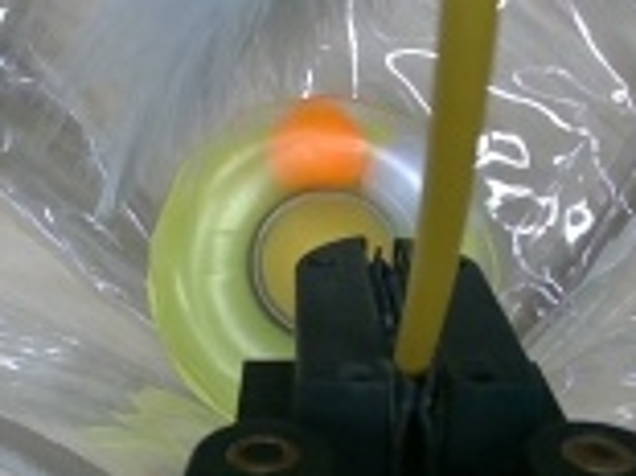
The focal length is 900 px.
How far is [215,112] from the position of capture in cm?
29.6

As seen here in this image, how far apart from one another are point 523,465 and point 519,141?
9.55 inches

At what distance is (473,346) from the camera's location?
87 mm

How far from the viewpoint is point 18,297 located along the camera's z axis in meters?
0.291

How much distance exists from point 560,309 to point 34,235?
6.94 inches

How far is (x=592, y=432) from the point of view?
76 mm

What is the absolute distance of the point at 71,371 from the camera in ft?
0.963

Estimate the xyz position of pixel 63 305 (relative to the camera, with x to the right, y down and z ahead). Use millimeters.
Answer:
(-84, 22, 293)

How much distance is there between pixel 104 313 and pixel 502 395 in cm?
23.2

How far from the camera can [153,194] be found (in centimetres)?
29.5

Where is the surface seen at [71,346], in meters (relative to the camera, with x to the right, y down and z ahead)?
(-0.082, 0.036, 0.293)

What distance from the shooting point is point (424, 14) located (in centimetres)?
29.7

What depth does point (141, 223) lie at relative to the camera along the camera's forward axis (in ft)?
0.967

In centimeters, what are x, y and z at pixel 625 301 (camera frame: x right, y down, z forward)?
(10.6, 2.2, 31.0)

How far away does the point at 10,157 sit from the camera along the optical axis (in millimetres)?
290

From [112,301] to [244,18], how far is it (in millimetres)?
103
